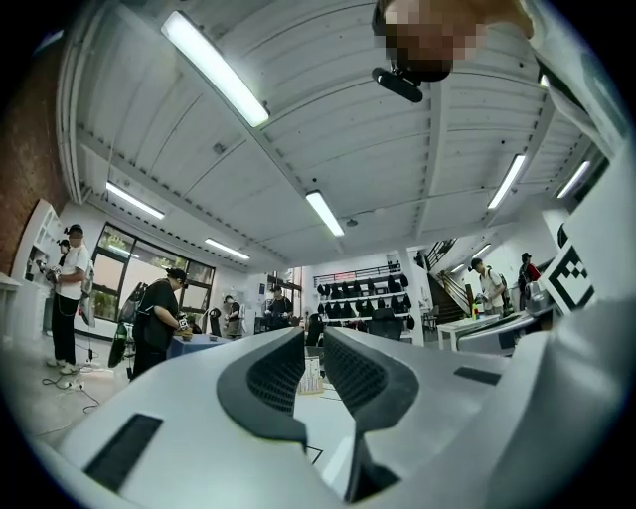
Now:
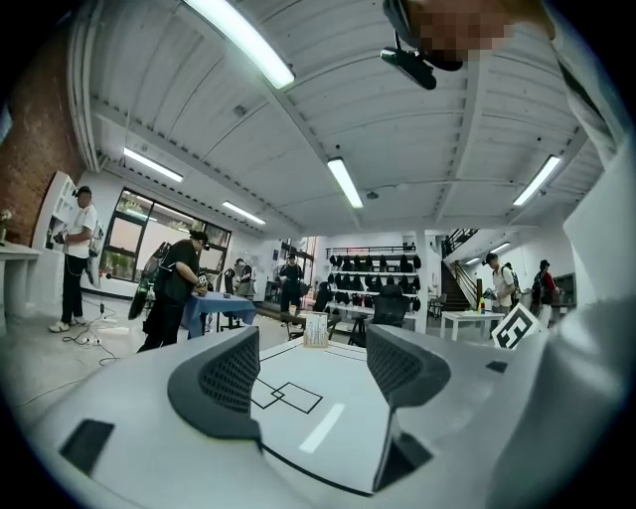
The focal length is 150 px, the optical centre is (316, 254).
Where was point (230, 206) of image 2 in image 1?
[212, 242]
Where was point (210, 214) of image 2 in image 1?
[193, 251]
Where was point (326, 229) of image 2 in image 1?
[311, 259]
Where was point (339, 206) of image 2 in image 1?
[321, 236]
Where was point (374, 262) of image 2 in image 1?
[362, 287]
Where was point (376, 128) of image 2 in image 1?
[349, 159]
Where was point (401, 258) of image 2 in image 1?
[388, 279]
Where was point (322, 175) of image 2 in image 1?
[302, 208]
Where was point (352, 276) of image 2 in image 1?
[342, 304]
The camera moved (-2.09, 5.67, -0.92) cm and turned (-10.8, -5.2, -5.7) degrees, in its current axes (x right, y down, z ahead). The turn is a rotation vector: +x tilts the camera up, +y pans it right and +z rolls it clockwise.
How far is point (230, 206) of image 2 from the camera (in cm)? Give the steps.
Same point in image 1: (212, 242)
Lens distortion: too large to triangulate
Depth by eye ≈ 298.5 cm
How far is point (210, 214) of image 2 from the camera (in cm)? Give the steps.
Same point in image 1: (193, 251)
Lens distortion: too large to triangulate
Depth by eye ≈ 390.4 cm
